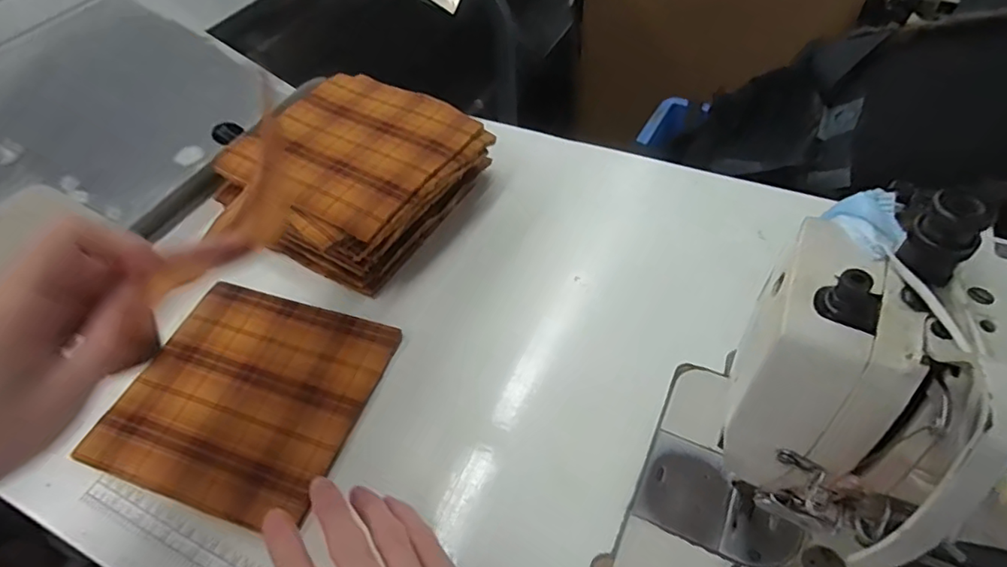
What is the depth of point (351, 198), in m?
0.504
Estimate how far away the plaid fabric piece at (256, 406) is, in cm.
43.6
